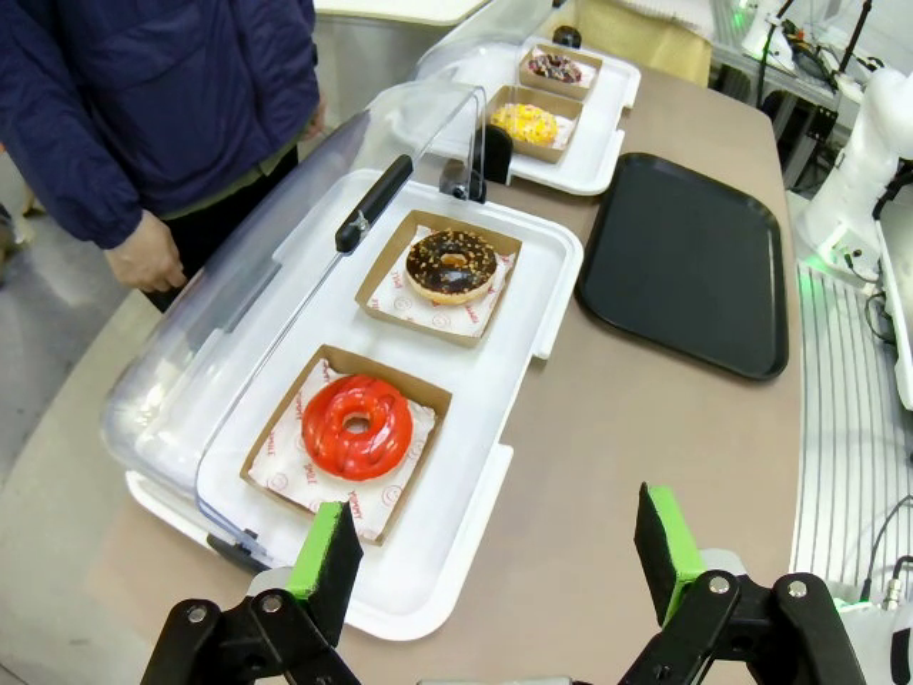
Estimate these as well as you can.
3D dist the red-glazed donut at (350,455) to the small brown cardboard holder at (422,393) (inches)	3.4
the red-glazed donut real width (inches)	3.5
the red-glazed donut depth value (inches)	15.5
